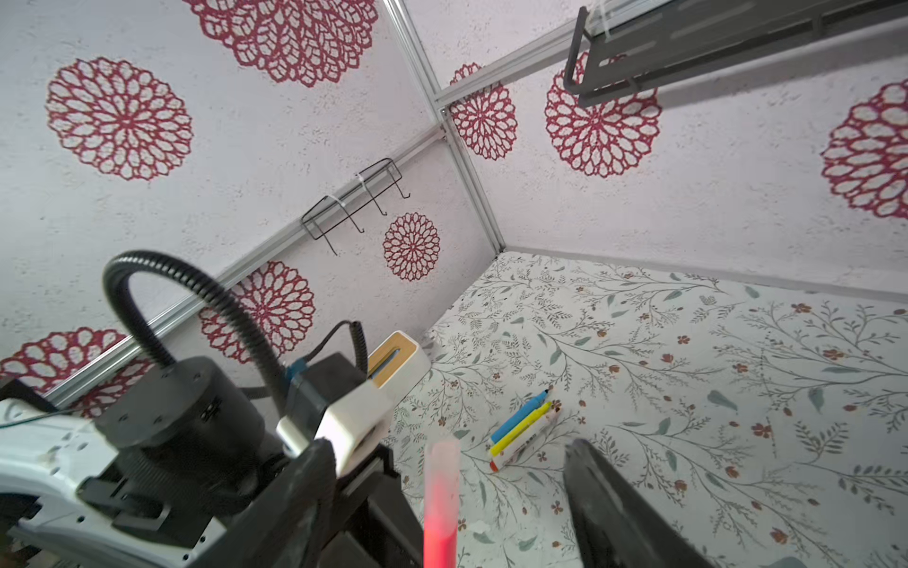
quick depth q: does the pink pen at pixel (446, 507) need to go farther from the cam or closer to the cam to get to the yellow pen at pixel (540, 411)?
Answer:
Farther.
right or left: which way should the yellow pen at pixel (540, 411) be moved, in this photo, to come into line with the gripper?
Answer:
Left.
